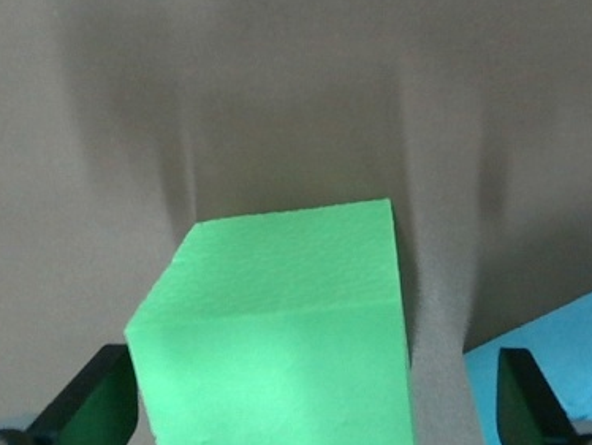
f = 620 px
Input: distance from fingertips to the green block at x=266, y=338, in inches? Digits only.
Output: 1.6
